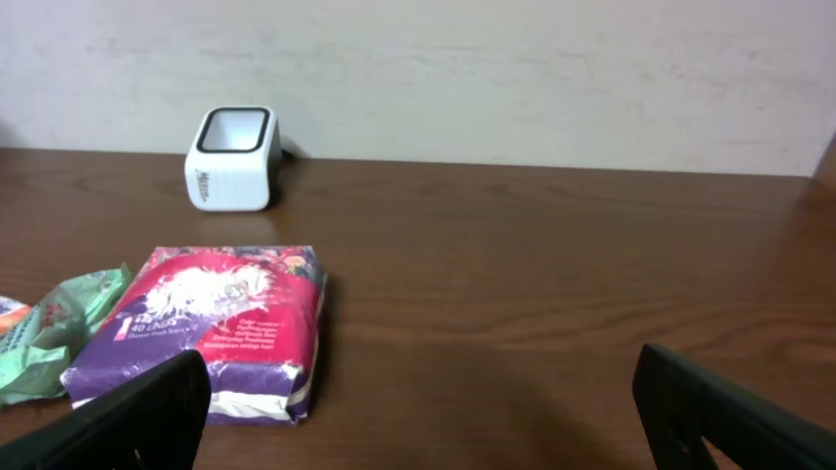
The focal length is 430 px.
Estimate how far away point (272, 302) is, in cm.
26.7
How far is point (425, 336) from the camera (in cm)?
32.5
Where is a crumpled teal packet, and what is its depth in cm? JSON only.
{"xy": [52, 332], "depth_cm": 26.2}
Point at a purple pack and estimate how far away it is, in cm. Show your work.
Pixel: (216, 328)
Opposite edges: (96, 334), (319, 334)
Apparent span = 319 - 96 = 223 px
Actual span ≈ 12.8 cm
Distance = focal length · actual span / apparent span = 430 · 12.8 / 223 = 24.7 cm
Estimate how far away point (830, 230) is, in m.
0.477
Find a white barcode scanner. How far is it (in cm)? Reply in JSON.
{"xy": [233, 157], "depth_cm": 45.1}
